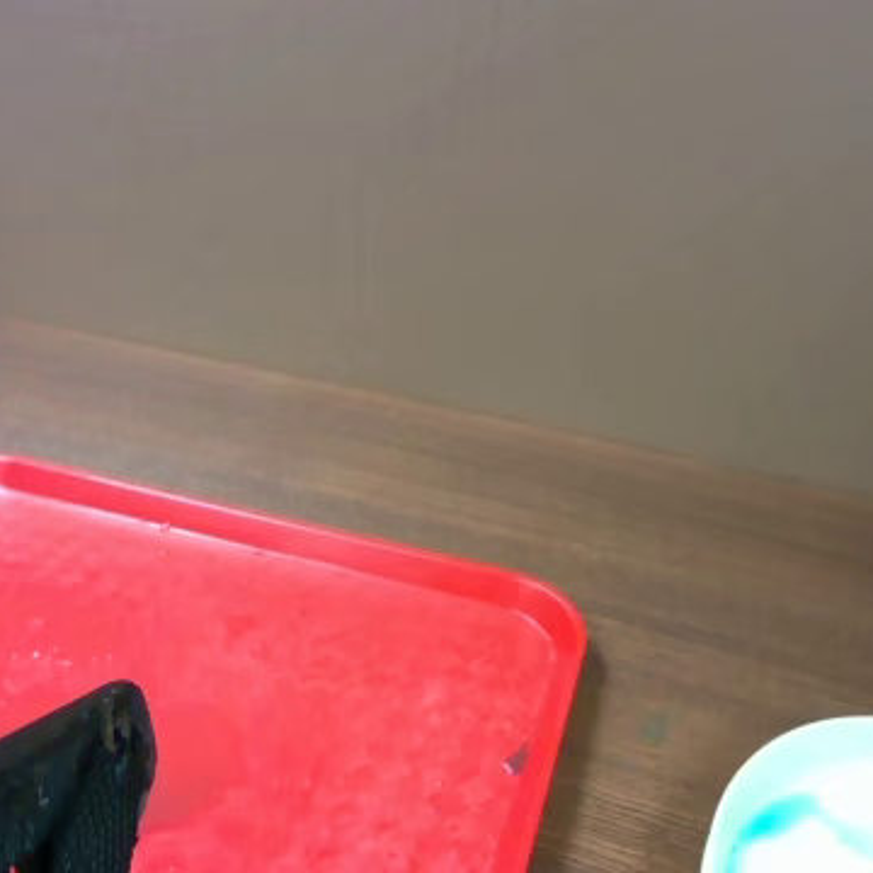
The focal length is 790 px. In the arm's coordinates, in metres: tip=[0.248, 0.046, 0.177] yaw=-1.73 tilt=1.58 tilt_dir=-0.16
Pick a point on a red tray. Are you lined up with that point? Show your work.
Red tray: pixel (352, 665)
Where the gripper would land, going straight down: below the image
Offset right in the image ≈ -0.063 m
Offset up in the image ≈ 0.219 m
Image right, in the arm's axes = (cos(yaw), sin(yaw)) = (cos(-1.73), sin(-1.73)) = (-0.159, -0.987)
Image up, in the arm's axes = (-sin(yaw), cos(yaw)) = (0.987, -0.159)
Move = offset right × image right + offset up × image up = -0.063 × (-0.159, -0.987) + 0.219 × (0.987, -0.159) = (0.226, 0.027) m
Goal = tip + move = (0.248, 0.046) + (0.226, 0.027) = (0.474, 0.073) m
Length of the move = √(0.226² + 0.027²) = 0.228 m
Lined up (within 0.02 m)? 0.228 ≥ 0.02, so no
